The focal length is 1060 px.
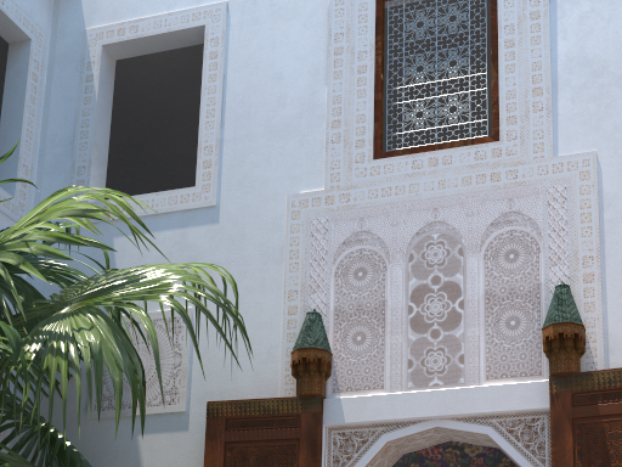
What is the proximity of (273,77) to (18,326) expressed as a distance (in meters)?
1.88

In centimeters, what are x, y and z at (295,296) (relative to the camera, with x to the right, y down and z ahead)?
(-8, 31, 535)

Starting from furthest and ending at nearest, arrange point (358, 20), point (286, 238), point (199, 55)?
point (199, 55) > point (358, 20) > point (286, 238)

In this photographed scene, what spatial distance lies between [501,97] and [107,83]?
236cm

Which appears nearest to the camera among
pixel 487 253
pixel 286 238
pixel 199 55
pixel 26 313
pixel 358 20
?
pixel 26 313

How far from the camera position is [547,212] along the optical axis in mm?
5039

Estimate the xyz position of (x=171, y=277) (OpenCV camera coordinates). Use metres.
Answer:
(-0.53, 0.17, 4.15)

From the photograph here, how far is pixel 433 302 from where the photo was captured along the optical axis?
506cm

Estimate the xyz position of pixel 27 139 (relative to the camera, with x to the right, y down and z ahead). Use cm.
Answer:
(-156, -49, 628)

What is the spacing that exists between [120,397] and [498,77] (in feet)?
8.67

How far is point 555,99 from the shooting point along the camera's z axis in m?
5.28

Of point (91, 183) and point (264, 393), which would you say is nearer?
point (264, 393)

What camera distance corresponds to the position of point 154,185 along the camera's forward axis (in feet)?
29.9

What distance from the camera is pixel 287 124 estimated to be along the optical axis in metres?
5.81

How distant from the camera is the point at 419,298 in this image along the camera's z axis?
5098mm

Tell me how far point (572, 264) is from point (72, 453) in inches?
95.9

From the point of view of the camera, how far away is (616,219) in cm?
490

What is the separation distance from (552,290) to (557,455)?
0.81m

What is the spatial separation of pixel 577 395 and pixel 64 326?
7.05ft

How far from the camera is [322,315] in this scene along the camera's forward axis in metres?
5.25

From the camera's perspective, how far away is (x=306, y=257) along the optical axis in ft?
17.8

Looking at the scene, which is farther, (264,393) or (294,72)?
(294,72)

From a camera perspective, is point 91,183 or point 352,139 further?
point 91,183
